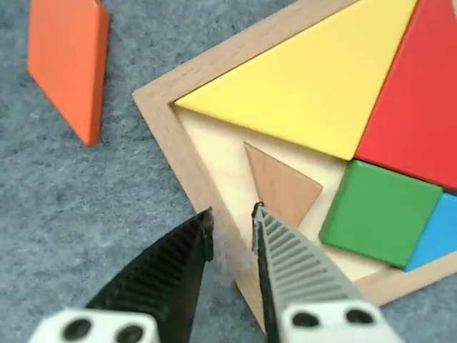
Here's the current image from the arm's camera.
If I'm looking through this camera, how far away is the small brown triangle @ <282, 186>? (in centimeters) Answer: 12.6 cm, roughly.
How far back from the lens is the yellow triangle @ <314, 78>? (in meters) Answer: Approximately 0.114 m.
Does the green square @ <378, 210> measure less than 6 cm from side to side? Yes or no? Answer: yes
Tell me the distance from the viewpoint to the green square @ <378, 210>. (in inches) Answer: It's roughly 4.9 in from the lens.
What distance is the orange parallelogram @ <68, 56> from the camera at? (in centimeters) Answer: It's roughly 11.4 cm from the lens.
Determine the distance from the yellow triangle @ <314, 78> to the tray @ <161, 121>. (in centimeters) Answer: Roughly 5.7 cm in a straight line.
